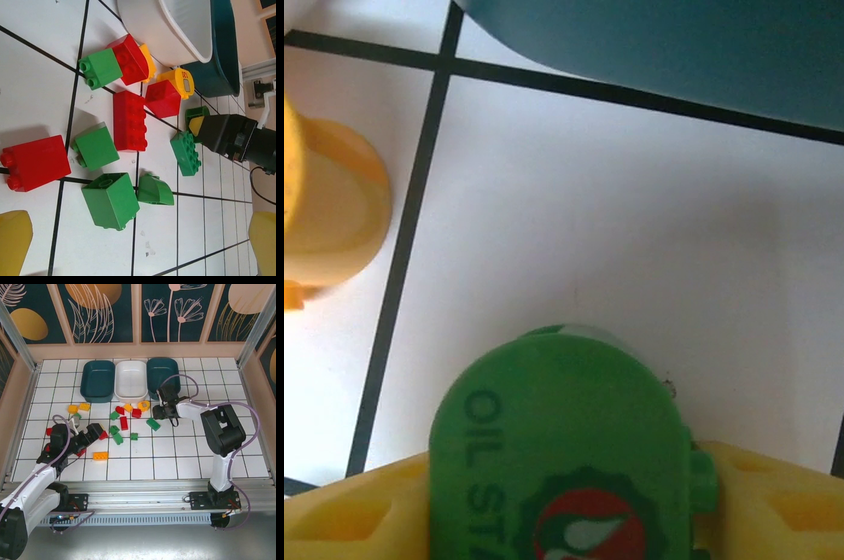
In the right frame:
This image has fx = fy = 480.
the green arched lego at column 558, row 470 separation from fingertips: 0.03 m
